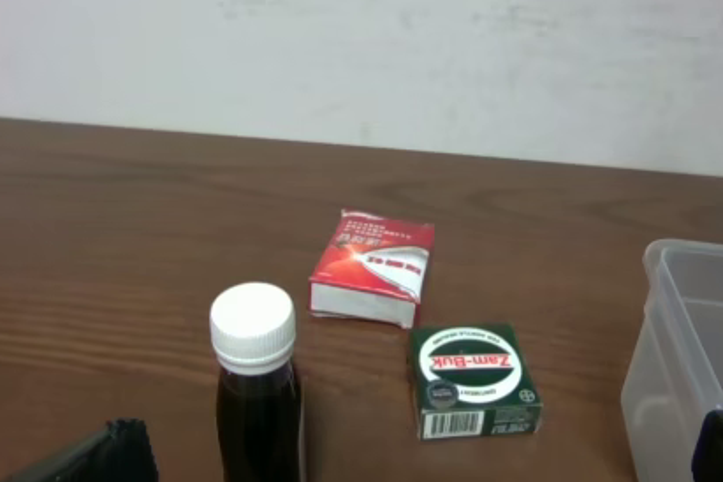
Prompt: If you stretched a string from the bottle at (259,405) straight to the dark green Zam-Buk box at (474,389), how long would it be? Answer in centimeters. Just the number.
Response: 12.5

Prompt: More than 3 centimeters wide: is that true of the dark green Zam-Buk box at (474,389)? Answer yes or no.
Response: Yes

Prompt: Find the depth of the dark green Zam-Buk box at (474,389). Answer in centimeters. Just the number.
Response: 29.5

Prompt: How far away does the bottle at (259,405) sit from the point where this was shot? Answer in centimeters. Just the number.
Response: 20.7

